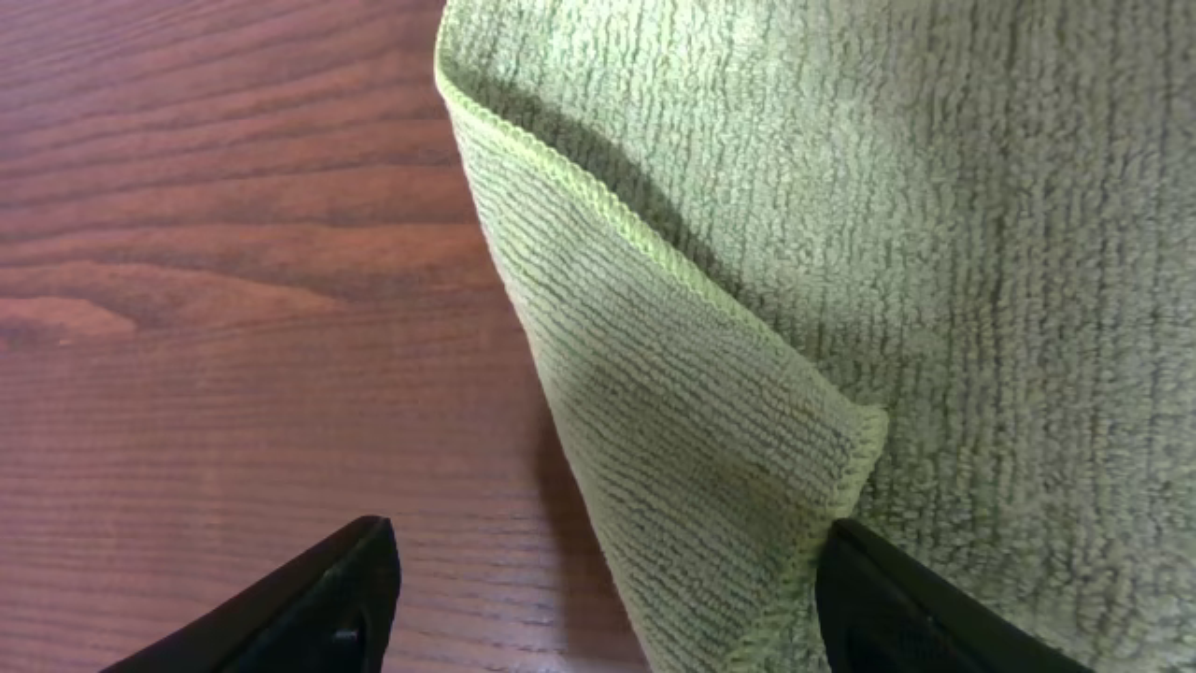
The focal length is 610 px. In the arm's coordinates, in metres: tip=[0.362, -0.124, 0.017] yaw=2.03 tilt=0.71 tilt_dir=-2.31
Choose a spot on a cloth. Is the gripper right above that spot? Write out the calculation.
Cloth: at (836, 204)
Going straight down, the gripper lands at: (624, 539)
Offset right in the picture ~ 0.040 m
Offset up in the picture ~ 0.064 m
Picture right, in the arm's axes = (cos(yaw), sin(yaw)) = (cos(2.03), sin(2.03)) = (-0.443, 0.896)
Picture up, in the arm's axes = (-sin(yaw), cos(yaw)) = (-0.896, -0.443)
Move = offset right * picture right + offset up * picture up = 0.040 * (-0.443, 0.896) + 0.064 * (-0.896, -0.443) = (-0.075, 0.007) m
Target = tip + move = (0.362, -0.124) + (-0.075, 0.007) = (0.287, -0.117) m
Length of the move = sqrt((-0.075)**2 + 0.007**2) = 0.075 m
Lined up (within 0.02 m)? 0.075 >= 0.02, so no
